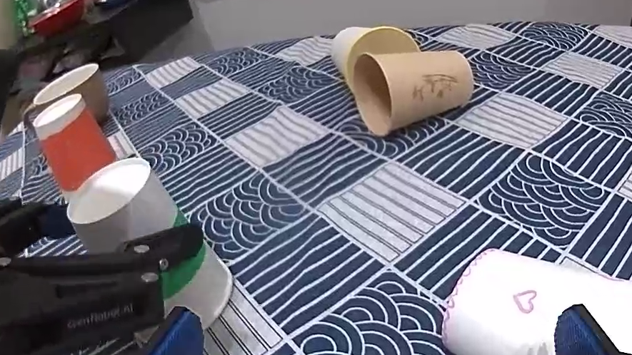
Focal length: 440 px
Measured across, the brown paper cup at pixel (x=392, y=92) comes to 0.06 m.
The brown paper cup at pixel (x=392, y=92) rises 0.06 m from the work surface.
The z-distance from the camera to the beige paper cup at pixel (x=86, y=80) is 0.44 m.
